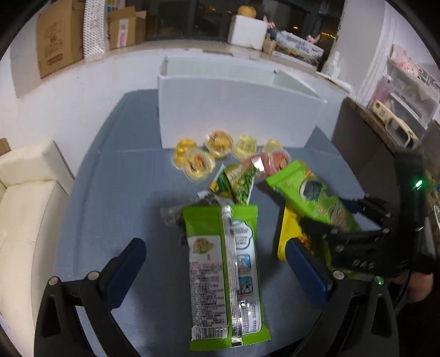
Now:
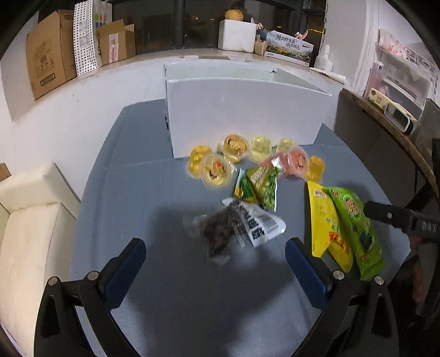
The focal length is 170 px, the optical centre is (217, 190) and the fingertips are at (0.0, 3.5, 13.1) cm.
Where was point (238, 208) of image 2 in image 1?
[212, 202]
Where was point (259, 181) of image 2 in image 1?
[235, 179]
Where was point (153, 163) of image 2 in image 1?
[142, 151]
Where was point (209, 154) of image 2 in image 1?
[193, 148]
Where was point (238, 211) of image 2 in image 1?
[211, 204]
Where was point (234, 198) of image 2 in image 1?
[209, 191]
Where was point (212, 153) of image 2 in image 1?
[196, 148]
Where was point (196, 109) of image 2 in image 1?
[186, 105]
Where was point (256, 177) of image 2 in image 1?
[233, 174]
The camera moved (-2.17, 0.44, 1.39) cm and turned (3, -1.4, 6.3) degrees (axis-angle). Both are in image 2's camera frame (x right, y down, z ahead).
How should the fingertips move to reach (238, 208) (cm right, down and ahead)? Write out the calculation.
In image 1: (212, 202)
Lens distortion: small
With the camera's turn undone = (212, 202) rotated by (-3, 1.4, -6.3) degrees = (218, 211)
Parallax in x = 218 - 238 = -20 px
Pixels from centre = 218 - 217 = 1 px
Depth = (focal length * move right - pixels from centre * move ahead) / parallax = (170 * (-2.17) - 1 * 1.39) / (-20) = (-368.9 - 1.39) / (-20) = -370.29 / (-20) = 18.5 cm
Right of the camera = (x - centre x) * depth / focal length = (238 - 217) * 18.5 / 170 = 2.3 cm
Down from the camera = (y - centre y) * depth / focal length = (208 - 190) * 18.5 / 170 = 2.0 cm
Offset = (right, down, depth) - fingertips = (2.3, 2.0, 18.5) - (0.0, 3.5, 13.1) = (2.3, -1.5, 5.4) cm
Between the fingers? no
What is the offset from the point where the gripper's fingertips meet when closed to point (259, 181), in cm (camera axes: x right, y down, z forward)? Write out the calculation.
In image 1: (235, 179)
Lens distortion: small
With the camera's turn undone = (235, 179) rotated by (-3, 1.4, -6.3) degrees = (238, 186)
Parallax in x = 238 - 259 = -21 px
Pixels from centre = 238 - 217 = 21 px
Depth = (focal length * move right - pixels from centre * move ahead) / parallax = (170 * (-2.17) - 21 * 1.39) / (-21) = (-368.9 - 29.19) / (-21) = -398.09 / (-21) = 19.0 cm
Right of the camera = (x - centre x) * depth / focal length = (259 - 217) * 19.0 / 170 = 4.7 cm
Down from the camera = (y - centre y) * depth / focal length = (181 - 190) * 19.0 / 170 = -1.0 cm
Offset = (right, down, depth) - fingertips = (4.7, -1.0, 19.0) - (0.0, 3.5, 13.1) = (4.7, -4.5, 5.9) cm
Between the fingers? no
